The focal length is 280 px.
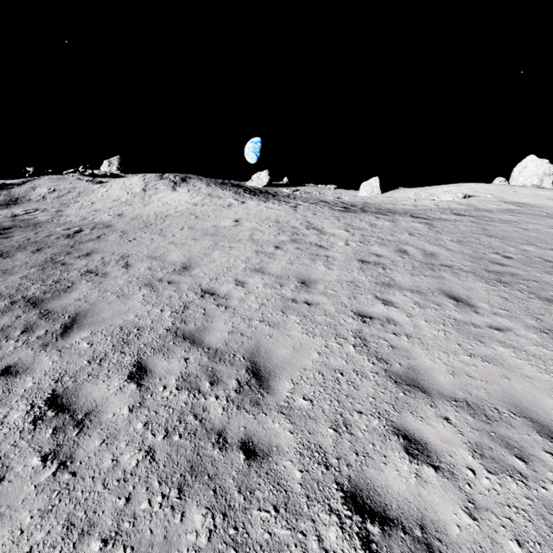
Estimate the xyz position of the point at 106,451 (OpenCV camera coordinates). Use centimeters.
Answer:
(-200, 206, 325)

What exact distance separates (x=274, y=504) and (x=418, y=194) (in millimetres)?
32549

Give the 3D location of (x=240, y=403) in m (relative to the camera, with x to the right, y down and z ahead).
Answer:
(-0.52, 1.85, 4.03)

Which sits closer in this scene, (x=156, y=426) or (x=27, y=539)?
(x=27, y=539)

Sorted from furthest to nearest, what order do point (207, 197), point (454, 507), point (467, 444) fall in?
point (207, 197), point (467, 444), point (454, 507)

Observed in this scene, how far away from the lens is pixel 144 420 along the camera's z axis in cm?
368

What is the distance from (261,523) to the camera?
8.73ft

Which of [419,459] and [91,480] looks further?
[419,459]

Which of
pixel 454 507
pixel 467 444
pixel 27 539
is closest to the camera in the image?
pixel 27 539

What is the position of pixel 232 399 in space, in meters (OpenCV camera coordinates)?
(-0.64, 1.82, 4.09)

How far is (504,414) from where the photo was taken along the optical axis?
3.92m

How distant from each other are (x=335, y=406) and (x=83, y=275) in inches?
324

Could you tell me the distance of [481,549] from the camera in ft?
8.23

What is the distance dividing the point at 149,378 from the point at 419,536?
3.91m

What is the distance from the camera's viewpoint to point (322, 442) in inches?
137

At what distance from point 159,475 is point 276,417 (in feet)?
4.98

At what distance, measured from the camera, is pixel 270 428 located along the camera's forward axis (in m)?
3.66

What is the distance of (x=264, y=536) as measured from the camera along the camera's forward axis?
2.57 meters

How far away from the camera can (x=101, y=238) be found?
41.6ft

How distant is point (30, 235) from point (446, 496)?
55.1 feet

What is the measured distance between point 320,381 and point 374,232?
38.2 feet

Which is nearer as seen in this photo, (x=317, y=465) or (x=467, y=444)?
(x=317, y=465)

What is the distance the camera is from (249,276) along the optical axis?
28.8ft
